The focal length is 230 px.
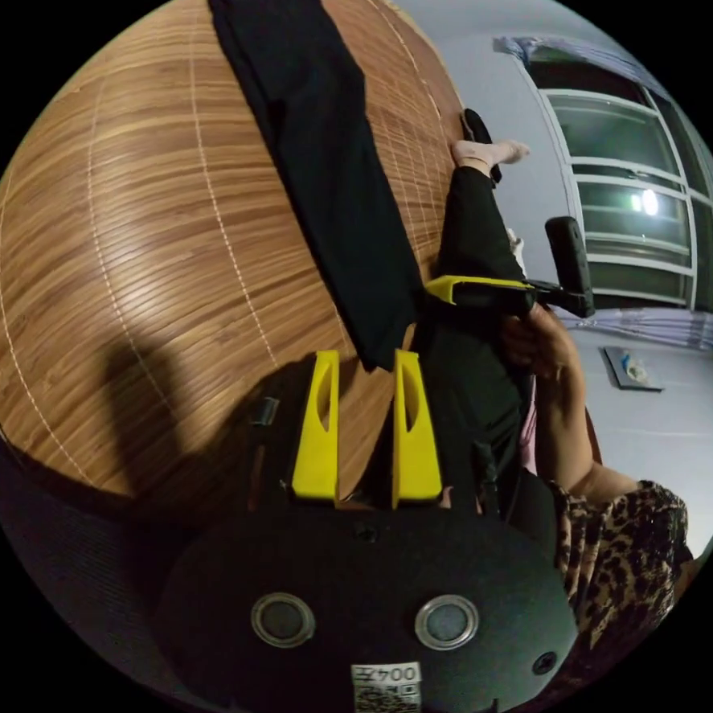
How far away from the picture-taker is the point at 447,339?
354 millimetres

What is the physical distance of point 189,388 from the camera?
12.5cm

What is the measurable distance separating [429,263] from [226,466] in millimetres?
438

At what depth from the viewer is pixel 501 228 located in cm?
43.9

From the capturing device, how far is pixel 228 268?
13.9 cm

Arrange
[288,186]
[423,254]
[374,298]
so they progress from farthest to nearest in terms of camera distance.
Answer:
[423,254], [374,298], [288,186]

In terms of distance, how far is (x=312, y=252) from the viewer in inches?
7.69

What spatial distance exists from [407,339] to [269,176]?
28.6 centimetres

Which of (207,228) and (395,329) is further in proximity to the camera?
(395,329)

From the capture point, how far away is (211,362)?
13.7 cm

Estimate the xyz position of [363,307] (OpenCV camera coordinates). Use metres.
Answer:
(0.008, -0.054, 0.248)

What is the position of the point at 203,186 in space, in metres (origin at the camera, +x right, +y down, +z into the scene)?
(-0.108, -0.118, 0.110)

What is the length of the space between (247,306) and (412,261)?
26.7cm

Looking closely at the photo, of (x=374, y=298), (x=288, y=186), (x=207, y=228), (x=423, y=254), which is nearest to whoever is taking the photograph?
(x=207, y=228)

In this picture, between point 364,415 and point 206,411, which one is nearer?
point 206,411

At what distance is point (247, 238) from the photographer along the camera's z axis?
14.6 centimetres

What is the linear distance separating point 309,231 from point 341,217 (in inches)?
1.97

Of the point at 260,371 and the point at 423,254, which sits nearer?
the point at 260,371

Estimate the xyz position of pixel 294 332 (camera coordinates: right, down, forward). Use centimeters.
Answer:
(-5.3, -2.1, 18.9)

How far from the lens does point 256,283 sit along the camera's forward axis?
157 mm

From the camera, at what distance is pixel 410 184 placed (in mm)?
328

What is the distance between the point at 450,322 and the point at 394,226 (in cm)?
18.1

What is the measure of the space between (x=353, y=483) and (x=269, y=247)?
286 millimetres
